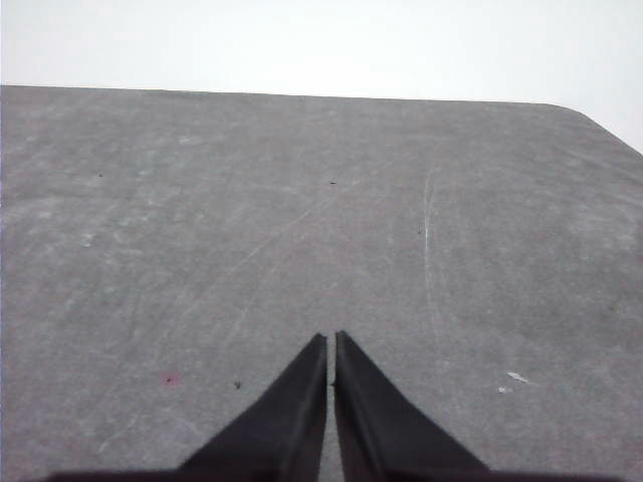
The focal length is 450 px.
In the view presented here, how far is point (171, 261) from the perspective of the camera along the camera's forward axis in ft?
1.099

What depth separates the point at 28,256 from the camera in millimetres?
332

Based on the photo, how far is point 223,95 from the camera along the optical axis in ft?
2.223

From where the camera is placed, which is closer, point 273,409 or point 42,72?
point 273,409

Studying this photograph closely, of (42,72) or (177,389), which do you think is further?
(42,72)

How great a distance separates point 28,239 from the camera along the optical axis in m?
0.351

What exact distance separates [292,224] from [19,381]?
0.215m

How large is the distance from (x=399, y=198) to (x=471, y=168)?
0.115 m

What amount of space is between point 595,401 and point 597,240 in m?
0.182

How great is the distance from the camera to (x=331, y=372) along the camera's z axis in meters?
0.215

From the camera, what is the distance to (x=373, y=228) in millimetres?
385

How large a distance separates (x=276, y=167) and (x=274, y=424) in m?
0.415

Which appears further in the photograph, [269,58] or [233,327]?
[269,58]

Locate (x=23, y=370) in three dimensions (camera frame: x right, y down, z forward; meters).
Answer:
(-0.167, 0.071, 0.248)

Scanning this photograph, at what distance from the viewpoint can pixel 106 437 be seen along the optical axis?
0.218 metres

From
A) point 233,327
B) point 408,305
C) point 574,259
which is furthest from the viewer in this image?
point 574,259

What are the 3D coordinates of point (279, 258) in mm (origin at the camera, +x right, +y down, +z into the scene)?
(-38, 14, 343)

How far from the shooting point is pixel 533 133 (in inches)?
23.56

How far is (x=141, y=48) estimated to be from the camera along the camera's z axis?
25.69 inches

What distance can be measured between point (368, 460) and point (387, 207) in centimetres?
35.2

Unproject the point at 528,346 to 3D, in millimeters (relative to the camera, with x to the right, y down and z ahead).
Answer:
(121, 66, 279)

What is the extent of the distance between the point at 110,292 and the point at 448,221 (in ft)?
0.896

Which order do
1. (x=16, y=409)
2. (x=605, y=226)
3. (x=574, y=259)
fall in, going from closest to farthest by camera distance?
1. (x=16, y=409)
2. (x=574, y=259)
3. (x=605, y=226)
